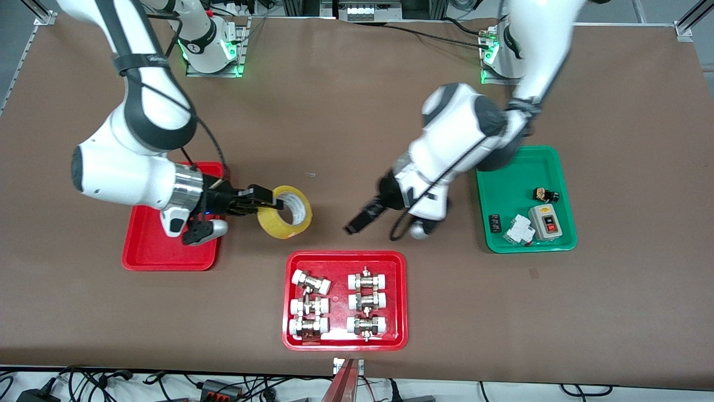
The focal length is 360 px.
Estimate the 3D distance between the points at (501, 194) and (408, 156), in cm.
64.0
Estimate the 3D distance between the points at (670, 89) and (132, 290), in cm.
183.8
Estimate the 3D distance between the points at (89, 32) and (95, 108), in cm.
32.4
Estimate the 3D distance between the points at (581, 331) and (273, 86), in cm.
120.2
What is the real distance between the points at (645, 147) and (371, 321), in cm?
104.6
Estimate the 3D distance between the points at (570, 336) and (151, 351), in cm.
113.4
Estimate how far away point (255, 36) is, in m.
1.323
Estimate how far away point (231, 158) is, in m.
1.165
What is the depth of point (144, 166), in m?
0.587
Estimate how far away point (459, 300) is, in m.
1.025
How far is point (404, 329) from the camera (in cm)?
97.2
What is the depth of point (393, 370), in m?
0.962
